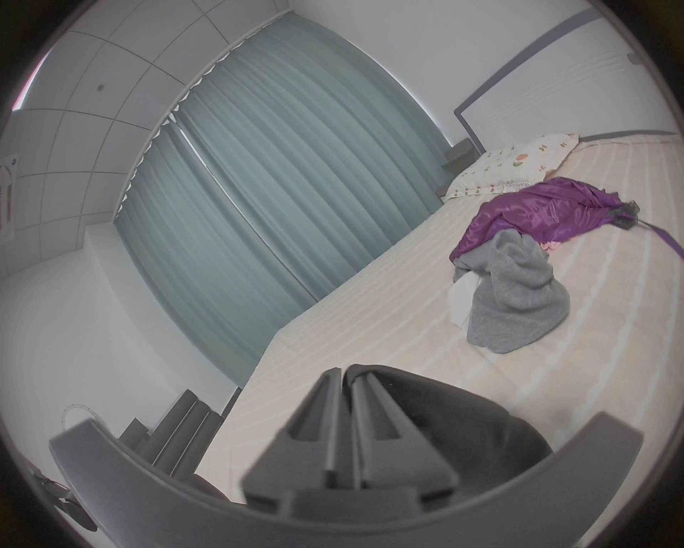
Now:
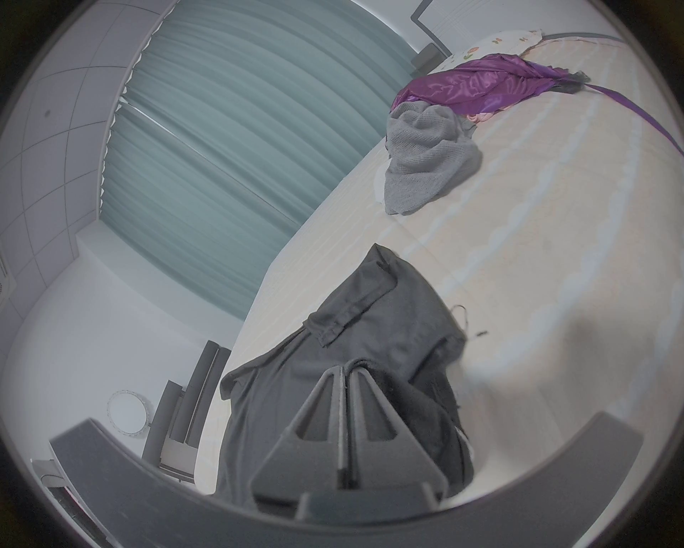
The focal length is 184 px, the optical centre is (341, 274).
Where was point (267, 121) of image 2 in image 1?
[304, 188]
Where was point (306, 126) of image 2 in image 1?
[341, 203]
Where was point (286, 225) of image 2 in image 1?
[301, 295]
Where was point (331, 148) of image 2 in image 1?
[360, 229]
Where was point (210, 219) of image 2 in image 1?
[223, 268]
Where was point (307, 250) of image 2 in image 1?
[341, 345]
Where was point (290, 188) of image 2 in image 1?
[313, 259]
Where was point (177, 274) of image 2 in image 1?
[173, 310]
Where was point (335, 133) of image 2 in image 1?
[367, 214]
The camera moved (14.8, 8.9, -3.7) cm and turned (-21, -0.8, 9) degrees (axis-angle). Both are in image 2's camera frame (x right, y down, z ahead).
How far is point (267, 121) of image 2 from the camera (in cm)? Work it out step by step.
Match in image 1: (304, 188)
Lens distortion: too large to triangulate
Estimated depth ≈ 105.2 cm
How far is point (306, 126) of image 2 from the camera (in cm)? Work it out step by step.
Match in image 1: (341, 203)
Lens distortion: too large to triangulate
Estimated depth ≈ 110.4 cm
